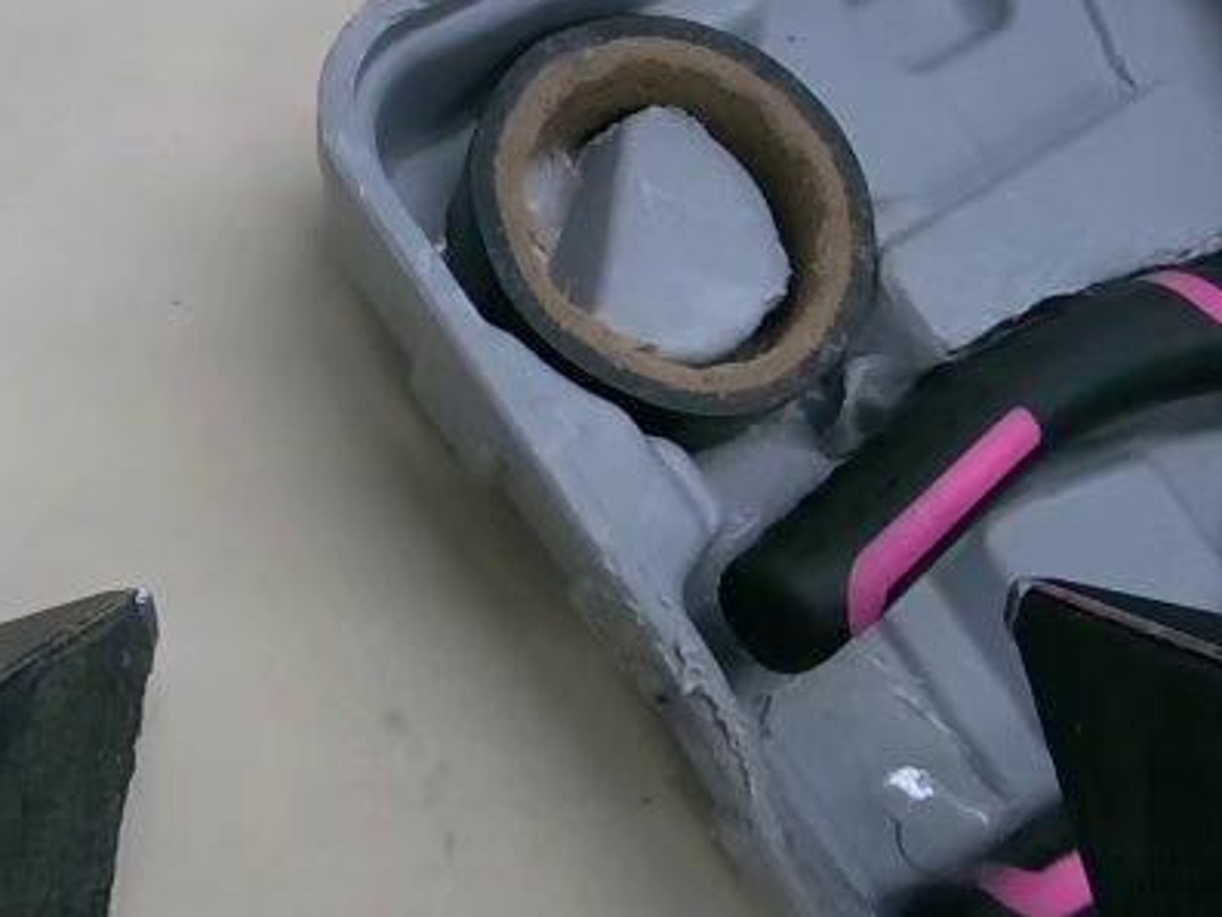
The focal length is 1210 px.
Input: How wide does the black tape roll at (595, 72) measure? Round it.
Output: 4cm
